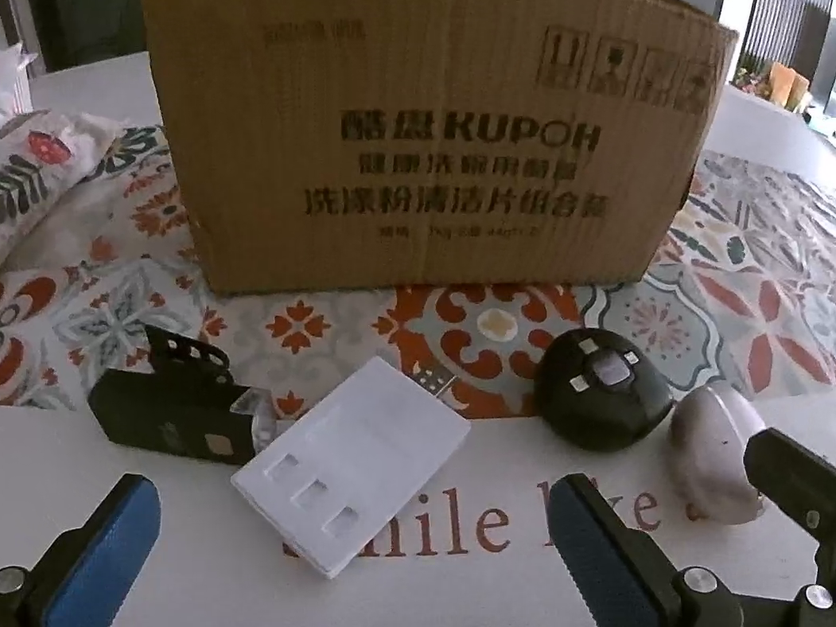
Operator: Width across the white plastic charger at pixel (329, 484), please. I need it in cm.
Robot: 4.7 centimetres.
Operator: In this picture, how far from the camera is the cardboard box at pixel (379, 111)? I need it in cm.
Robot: 16.2 centimetres.
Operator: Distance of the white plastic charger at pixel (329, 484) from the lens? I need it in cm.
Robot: 15.8 centimetres.
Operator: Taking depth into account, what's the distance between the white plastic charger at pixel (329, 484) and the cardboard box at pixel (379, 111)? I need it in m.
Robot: 0.132 metres.
